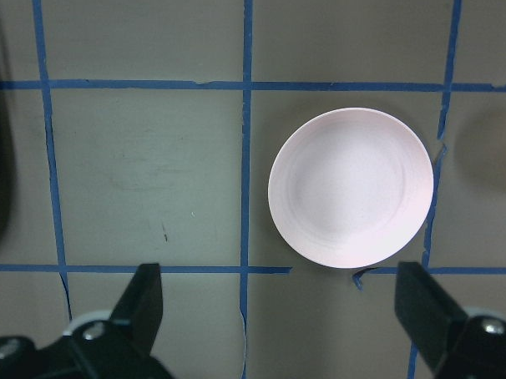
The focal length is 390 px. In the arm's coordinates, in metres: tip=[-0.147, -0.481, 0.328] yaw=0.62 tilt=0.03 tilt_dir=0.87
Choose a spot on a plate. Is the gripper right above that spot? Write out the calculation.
Plate: pixel (351, 180)
Where the gripper would land: (257, 155)
Error right in the image: about 0.117 m
Error up in the image: about -0.033 m
Image right, in the arm's axes = (cos(yaw), sin(yaw)) = (cos(0.62), sin(0.62)) = (0.814, 0.581)
Image up, in the arm's axes = (-sin(yaw), cos(yaw)) = (-0.581, 0.814)
Move = error right * image right + error up * image up = 0.117 * (0.814, 0.581) + (-0.033) * (-0.581, 0.814) = (0.114, 0.041) m
Goal = tip + move = (-0.147, -0.481) + (0.114, 0.041) = (-0.033, -0.440) m
Distance to move = sqrt(0.114^2 + 0.041^2) = 0.121 m
Lined up (within 0.02 m)? 0.121 >= 0.02, so no
